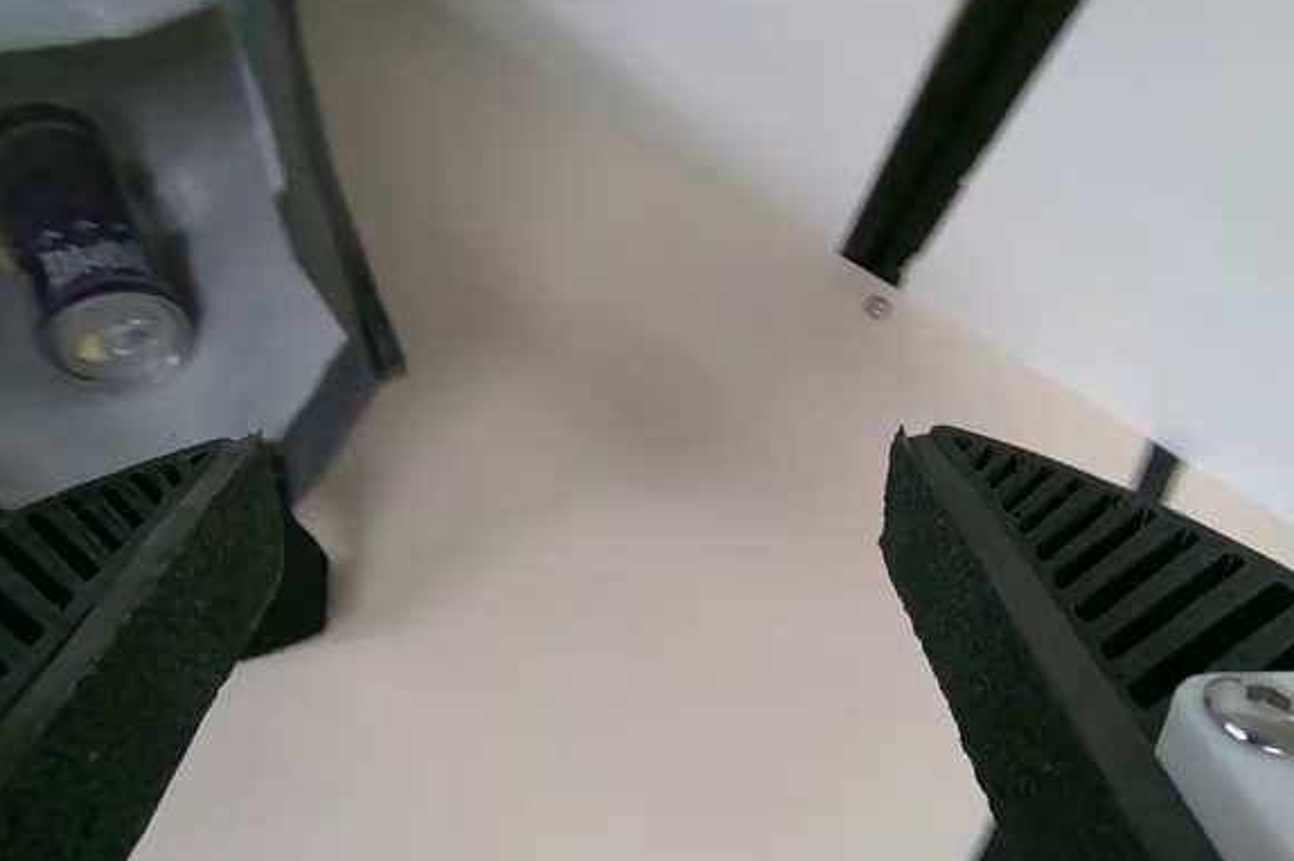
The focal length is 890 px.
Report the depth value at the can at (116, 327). 36.0 centimeters
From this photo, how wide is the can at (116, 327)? 4.8 centimeters
